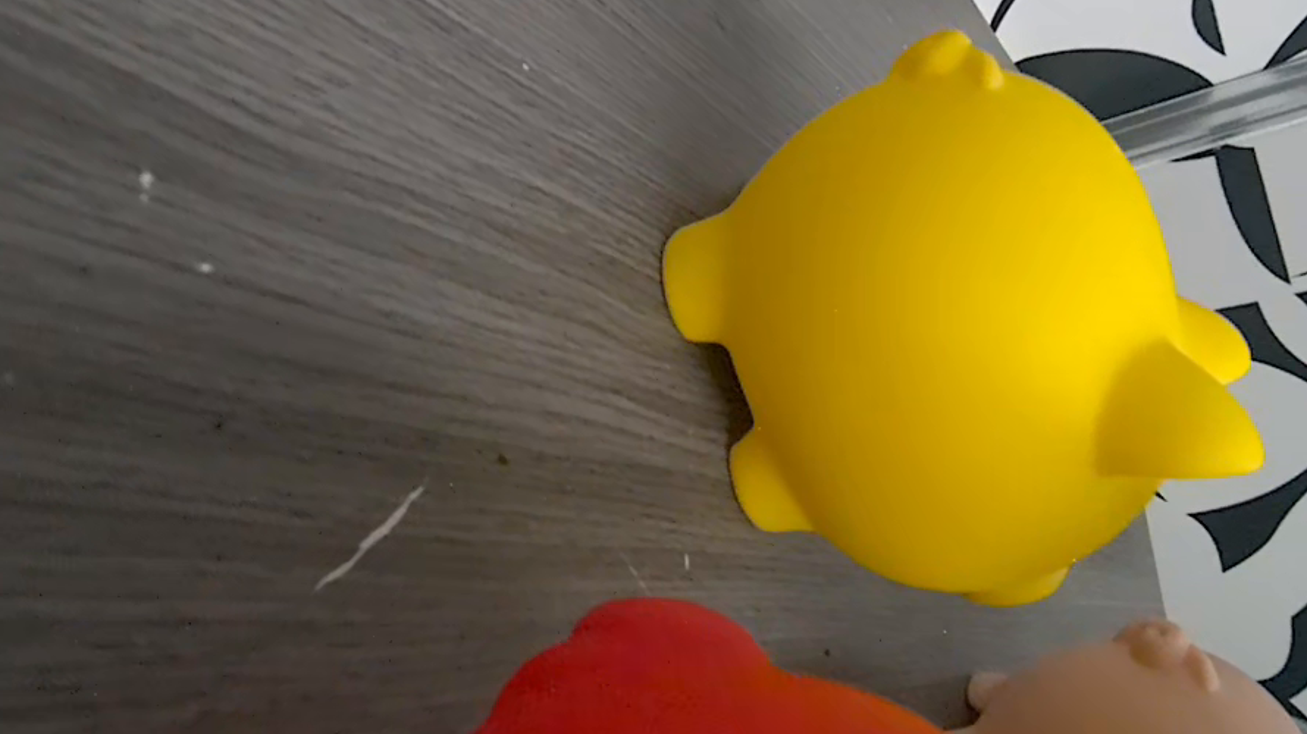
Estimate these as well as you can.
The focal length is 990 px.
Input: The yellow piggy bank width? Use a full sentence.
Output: The yellow piggy bank measures 4.2 in across.
